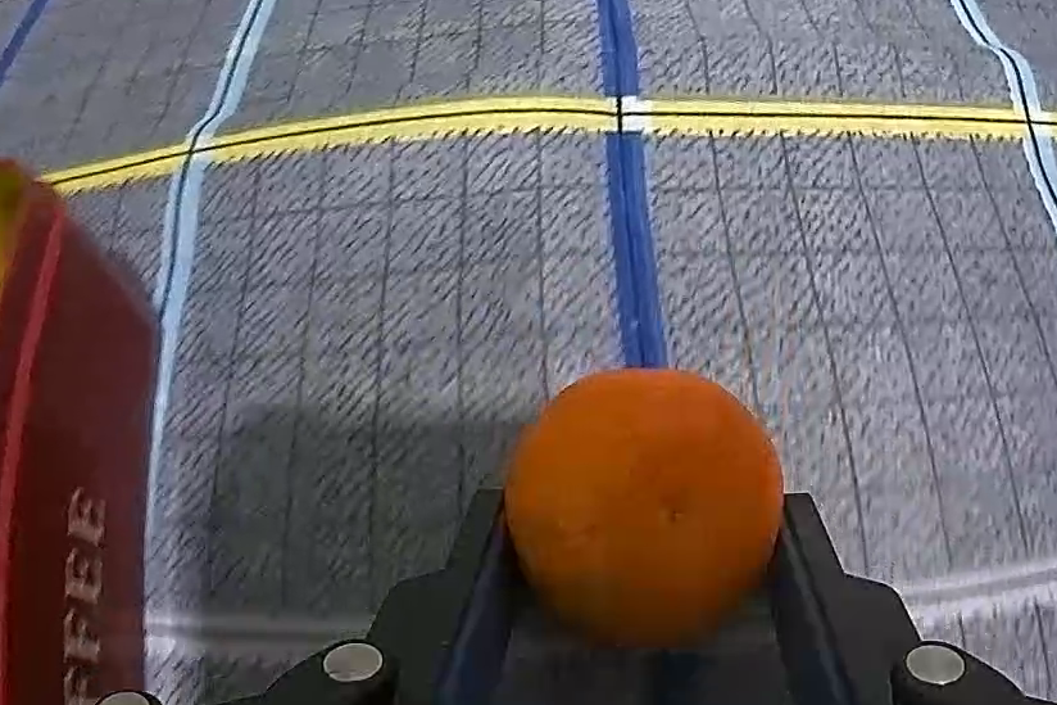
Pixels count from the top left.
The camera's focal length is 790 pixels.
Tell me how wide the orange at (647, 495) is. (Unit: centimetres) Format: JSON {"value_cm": 4}
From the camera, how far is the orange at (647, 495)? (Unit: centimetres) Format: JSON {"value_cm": 9}
